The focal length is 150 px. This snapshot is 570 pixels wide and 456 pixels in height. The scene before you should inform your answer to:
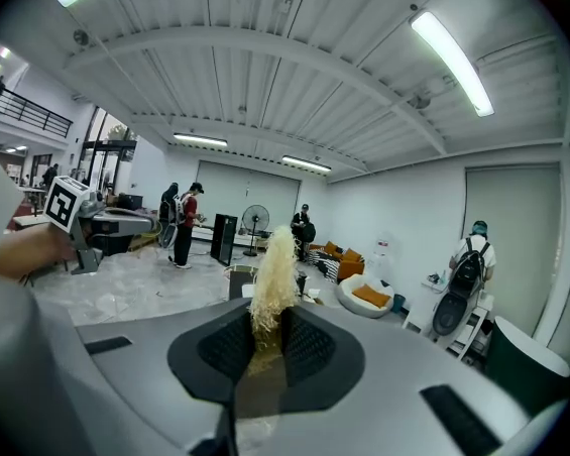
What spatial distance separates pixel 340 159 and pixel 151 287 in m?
4.321

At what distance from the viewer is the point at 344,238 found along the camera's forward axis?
430.3 cm

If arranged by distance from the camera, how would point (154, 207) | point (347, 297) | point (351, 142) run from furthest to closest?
point (154, 207) → point (351, 142) → point (347, 297)

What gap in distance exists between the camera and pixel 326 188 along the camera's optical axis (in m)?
5.437

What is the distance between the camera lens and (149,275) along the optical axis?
188.7cm

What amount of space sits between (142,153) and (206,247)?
3967mm

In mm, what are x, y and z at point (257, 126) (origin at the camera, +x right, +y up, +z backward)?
(-520, 2030, -2665)

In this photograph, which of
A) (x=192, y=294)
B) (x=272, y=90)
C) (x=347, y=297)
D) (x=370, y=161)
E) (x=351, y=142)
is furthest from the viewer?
(x=370, y=161)

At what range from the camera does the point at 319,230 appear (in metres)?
5.490

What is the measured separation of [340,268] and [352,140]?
2.683m

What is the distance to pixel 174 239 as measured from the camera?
2.257 meters

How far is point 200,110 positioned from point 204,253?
10.659 ft

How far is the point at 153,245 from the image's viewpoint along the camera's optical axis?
3081 millimetres

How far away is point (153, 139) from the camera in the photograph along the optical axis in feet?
9.797

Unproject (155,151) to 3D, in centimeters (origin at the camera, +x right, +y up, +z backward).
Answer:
(-426.2, 253.7, -372.6)

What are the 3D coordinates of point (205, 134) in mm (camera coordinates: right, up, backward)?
(-1941, 2312, -3099)

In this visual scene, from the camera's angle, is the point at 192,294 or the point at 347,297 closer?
the point at 192,294

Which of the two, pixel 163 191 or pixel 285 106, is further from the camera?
pixel 163 191

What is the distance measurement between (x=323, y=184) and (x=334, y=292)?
3.858 meters

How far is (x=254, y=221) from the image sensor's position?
14.339ft

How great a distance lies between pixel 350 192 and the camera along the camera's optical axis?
4259 mm

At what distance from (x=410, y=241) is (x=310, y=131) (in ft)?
9.171

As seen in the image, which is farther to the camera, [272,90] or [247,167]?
[247,167]
